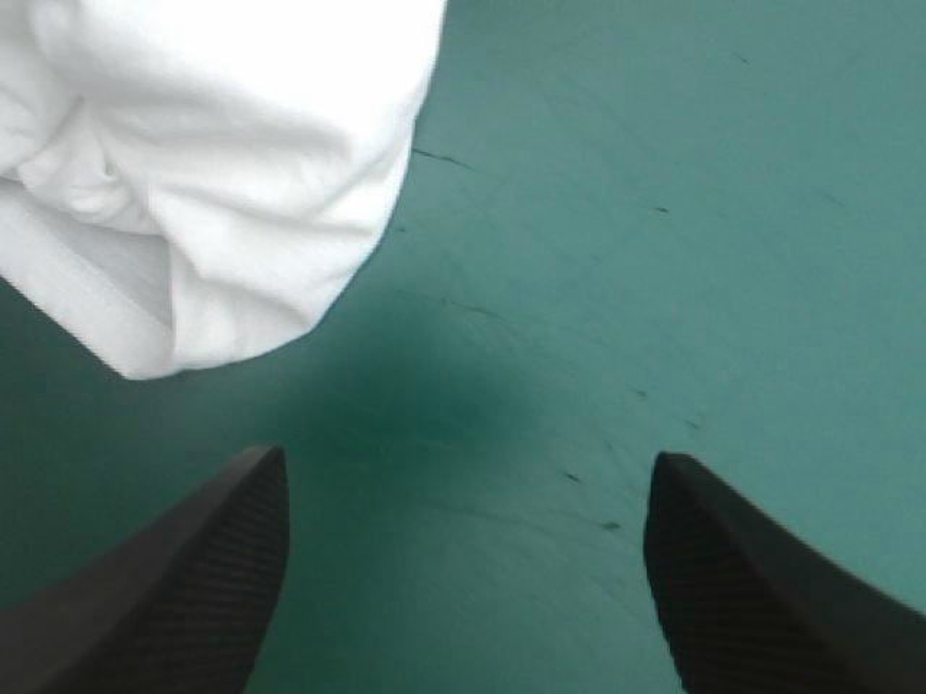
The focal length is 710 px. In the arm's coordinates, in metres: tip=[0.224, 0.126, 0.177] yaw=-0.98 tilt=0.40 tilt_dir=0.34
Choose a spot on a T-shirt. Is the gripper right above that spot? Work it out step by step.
T-shirt: pixel (217, 159)
Spot straight below the gripper: (430, 423)
Error right in the picture ≈ -0.056 m
Error up in the picture ≈ 0.070 m
Picture right, in the arm's axes = (cos(yaw), sin(yaw)) = (cos(-0.98), sin(-0.98)) = (0.557, -0.830)
Picture up, in the arm's axes = (-sin(yaw), cos(yaw)) = (0.830, 0.557)
Move = error right · picture right + error up · picture up = -0.056 · (0.557, -0.830) + 0.070 · (0.830, 0.557) = (0.027, 0.085) m
Goal = tip + move = (0.224, 0.126) + (0.027, 0.085) = (0.251, 0.211) m
Distance to move = √(0.027² + 0.085²) = 0.089 m
Lined up (within 0.02 m)? 0.089 ≥ 0.02, so no
